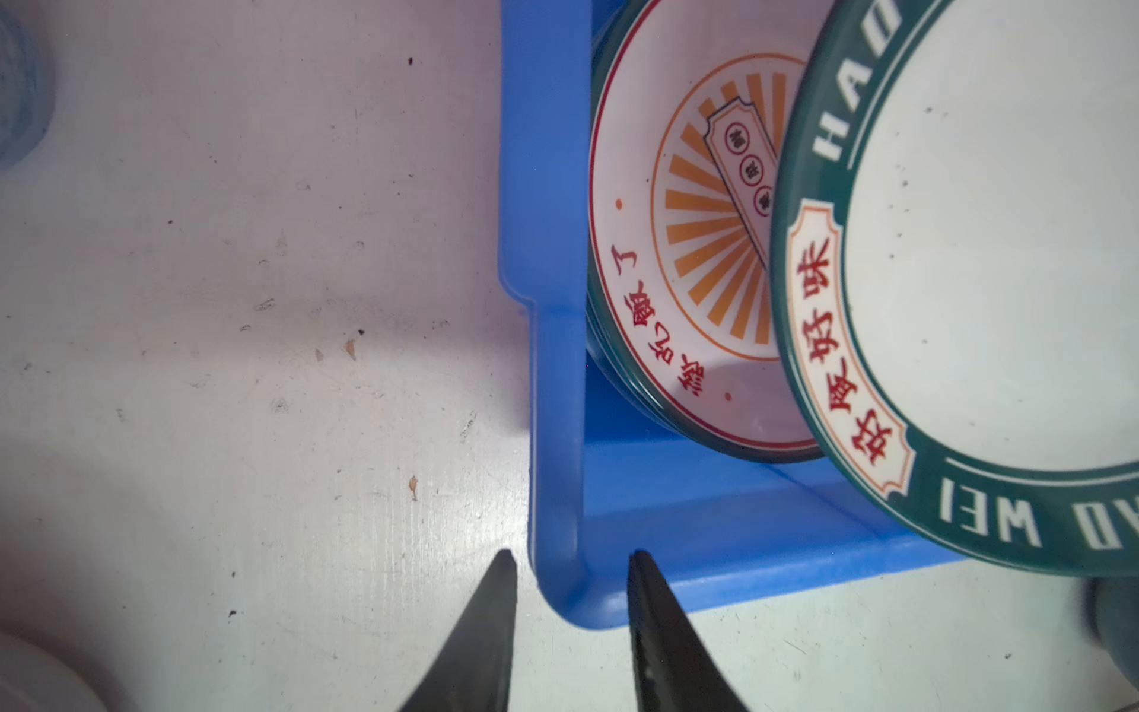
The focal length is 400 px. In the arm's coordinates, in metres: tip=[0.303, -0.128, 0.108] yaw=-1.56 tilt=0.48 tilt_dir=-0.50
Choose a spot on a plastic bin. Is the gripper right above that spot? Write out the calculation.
Plastic bin: at (542, 185)
Going straight down, the gripper lands at: (565, 572)
Error right in the image ≈ -0.006 m
Error up in the image ≈ 0.085 m
Image right, in the arm's axes = (cos(yaw), sin(yaw)) = (cos(-1.56), sin(-1.56)) = (0.011, -1.000)
Image up, in the arm's axes = (-sin(yaw), cos(yaw)) = (1.000, 0.011)
Move = error right × image right + error up × image up = -0.006 × (0.011, -1.000) + 0.085 × (1.000, 0.011) = (0.085, 0.007) m
New position = tip + move = (0.303, -0.128) + (0.085, 0.007) = (0.388, -0.121) m
Distance to move = √(0.085² + 0.007²) = 0.085 m
Lined up (within 0.02 m)? 0.085 ≥ 0.02, so no
